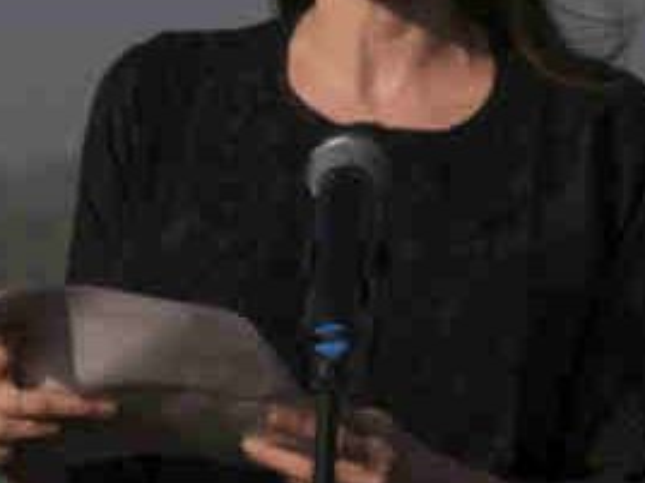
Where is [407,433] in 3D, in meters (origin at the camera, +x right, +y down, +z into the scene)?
(0.07, 0.16, 3.43)

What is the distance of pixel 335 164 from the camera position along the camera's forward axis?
320cm

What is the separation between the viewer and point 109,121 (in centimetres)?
367

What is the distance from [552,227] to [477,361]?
144mm

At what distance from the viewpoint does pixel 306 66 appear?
3.66m

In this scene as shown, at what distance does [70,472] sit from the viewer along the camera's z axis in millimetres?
3542

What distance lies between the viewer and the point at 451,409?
138 inches

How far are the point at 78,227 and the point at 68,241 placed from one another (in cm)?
7

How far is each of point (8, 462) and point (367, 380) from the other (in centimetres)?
30

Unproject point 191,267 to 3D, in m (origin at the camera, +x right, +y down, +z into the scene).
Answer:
(-0.11, 0.02, 3.55)

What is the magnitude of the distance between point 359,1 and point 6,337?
55 cm

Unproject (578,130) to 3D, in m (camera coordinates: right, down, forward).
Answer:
(0.22, -0.09, 3.63)

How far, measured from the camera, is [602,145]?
364 cm

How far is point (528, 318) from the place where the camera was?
11.6 feet

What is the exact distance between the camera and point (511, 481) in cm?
350

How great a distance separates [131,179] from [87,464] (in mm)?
261

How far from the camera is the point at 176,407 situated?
3318mm

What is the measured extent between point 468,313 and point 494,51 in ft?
0.95
